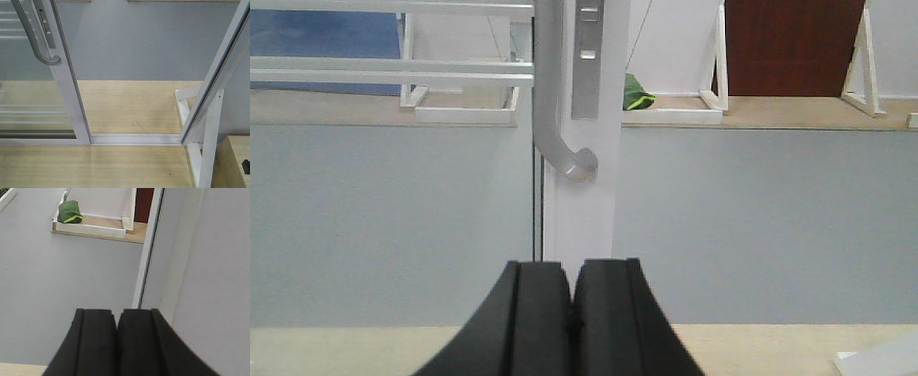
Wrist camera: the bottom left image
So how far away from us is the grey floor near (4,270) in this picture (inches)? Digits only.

79.2

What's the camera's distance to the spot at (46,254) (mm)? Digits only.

2288

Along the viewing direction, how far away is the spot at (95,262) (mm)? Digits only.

2285

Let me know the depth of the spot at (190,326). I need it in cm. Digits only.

61.3

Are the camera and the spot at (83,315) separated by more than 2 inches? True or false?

True

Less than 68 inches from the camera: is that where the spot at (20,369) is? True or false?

True

